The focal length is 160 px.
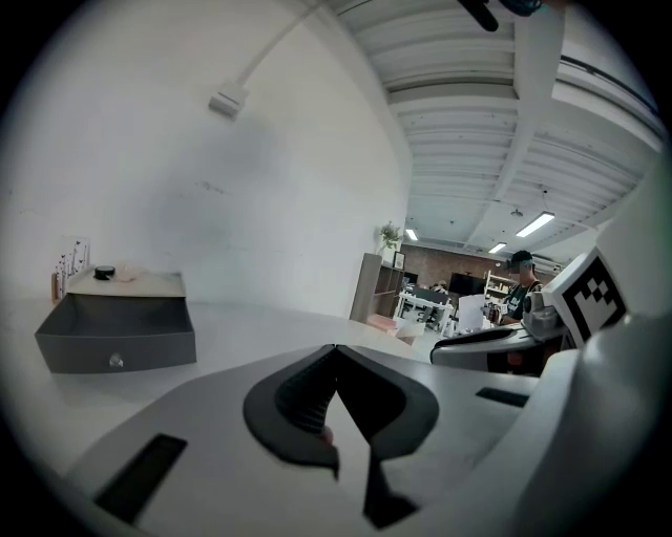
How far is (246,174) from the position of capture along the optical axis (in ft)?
1.275

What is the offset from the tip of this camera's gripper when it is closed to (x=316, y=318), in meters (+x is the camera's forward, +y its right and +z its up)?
(0.378, -0.065, -0.101)

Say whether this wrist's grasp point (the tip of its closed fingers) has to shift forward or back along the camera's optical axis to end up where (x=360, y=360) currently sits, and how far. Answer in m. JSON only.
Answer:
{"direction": "back", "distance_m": 0.027}

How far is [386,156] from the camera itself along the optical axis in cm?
109.4

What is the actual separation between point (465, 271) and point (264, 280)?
5.211 meters

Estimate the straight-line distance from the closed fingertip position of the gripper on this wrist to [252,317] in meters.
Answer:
0.357

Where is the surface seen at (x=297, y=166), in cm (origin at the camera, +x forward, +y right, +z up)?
(51.6, -13.5, 38.2)

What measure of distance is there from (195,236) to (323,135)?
2.067 feet

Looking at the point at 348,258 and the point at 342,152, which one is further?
the point at 348,258

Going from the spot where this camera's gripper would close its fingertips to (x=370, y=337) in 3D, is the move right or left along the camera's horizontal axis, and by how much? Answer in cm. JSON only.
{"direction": "right", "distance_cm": 9.5}

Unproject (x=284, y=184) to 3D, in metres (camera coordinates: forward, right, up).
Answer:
(0.494, -0.173, 0.296)

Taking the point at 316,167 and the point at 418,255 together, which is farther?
the point at 418,255

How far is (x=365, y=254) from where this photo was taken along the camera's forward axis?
1057 millimetres

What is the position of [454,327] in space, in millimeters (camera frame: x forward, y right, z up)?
(2953, 2677, -1303)

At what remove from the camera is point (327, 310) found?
846 millimetres

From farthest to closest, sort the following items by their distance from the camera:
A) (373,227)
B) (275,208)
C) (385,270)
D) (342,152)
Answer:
(385,270), (373,227), (342,152), (275,208)

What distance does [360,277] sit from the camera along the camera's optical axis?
1.064 meters

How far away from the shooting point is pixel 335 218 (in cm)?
74.8

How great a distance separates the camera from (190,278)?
33.1 centimetres

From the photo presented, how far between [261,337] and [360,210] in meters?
0.851

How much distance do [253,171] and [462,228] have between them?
457.7 cm

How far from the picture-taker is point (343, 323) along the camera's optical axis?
19.65 inches

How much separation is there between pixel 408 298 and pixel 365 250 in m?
2.527

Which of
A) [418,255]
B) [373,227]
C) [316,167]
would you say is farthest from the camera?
[418,255]

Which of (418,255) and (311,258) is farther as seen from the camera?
(418,255)

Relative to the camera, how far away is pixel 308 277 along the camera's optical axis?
2.242 ft

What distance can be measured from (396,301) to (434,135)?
1.973m
